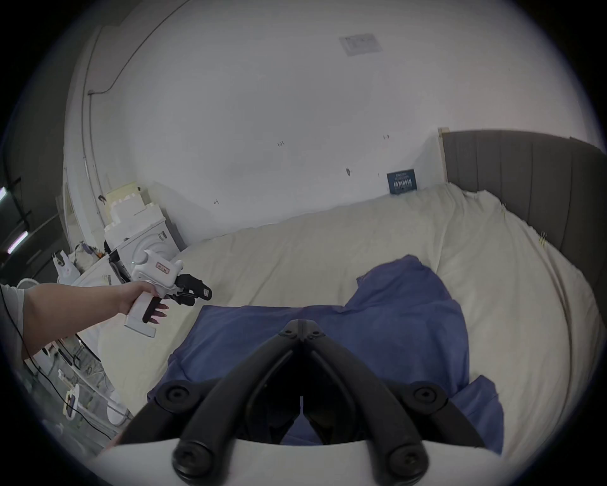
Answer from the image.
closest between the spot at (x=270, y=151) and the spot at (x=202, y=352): spot at (x=202, y=352)
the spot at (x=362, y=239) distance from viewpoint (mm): 558
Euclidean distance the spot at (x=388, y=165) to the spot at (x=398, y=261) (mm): 766
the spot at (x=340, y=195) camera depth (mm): 1051
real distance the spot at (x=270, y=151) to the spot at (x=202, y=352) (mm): 1068
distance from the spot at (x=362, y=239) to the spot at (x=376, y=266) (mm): 170
